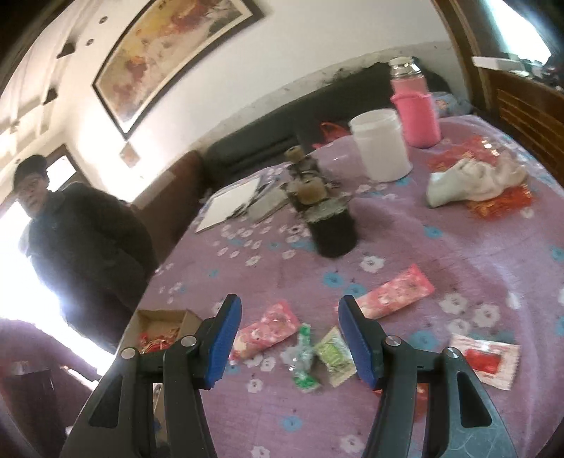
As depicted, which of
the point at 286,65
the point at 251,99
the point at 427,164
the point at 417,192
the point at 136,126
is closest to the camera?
the point at 417,192

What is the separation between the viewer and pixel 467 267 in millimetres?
151

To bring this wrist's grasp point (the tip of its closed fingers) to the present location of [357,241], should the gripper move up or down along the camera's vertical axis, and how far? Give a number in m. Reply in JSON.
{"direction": "up", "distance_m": 0.038}

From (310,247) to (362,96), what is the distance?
47.97 inches

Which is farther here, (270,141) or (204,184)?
(204,184)

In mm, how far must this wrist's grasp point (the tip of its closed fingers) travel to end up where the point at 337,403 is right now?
111

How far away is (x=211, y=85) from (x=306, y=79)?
74.3cm

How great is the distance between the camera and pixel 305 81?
120.0 cm

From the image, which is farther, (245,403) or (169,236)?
(169,236)

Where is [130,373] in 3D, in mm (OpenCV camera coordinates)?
(-53, 45, 49)

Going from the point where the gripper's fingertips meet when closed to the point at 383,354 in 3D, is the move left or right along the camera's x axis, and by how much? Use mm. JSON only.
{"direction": "right", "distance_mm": 34}

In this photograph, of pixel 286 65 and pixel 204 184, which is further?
pixel 204 184

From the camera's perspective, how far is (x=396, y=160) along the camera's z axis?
0.946 feet

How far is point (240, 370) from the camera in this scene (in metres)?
0.213

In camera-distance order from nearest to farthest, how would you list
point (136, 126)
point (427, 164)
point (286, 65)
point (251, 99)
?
1. point (427, 164)
2. point (286, 65)
3. point (251, 99)
4. point (136, 126)

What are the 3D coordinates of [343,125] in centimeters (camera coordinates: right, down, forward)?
(33.0, -68.4, 111.0)

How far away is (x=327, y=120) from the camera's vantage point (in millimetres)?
1172

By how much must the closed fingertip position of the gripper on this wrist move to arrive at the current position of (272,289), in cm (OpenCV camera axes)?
(-2.1, 2.5, 15.0)

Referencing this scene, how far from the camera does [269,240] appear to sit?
0.365m

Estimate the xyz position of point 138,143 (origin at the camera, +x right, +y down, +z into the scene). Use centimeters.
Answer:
(-159.3, -106.0, 174.3)

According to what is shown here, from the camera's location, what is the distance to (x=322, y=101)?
112.6 cm

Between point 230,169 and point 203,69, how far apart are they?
2.973 feet

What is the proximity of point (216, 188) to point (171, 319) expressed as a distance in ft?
4.771

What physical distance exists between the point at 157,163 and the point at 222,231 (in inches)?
80.67

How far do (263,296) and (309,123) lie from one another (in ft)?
4.121

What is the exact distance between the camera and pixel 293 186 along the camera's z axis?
1.135 feet

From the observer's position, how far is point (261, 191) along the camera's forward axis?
52.0 centimetres
